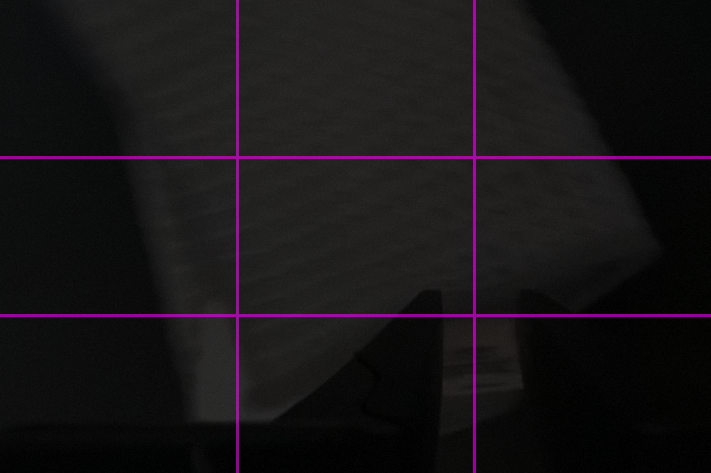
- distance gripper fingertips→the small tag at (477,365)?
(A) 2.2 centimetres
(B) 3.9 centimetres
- (B)
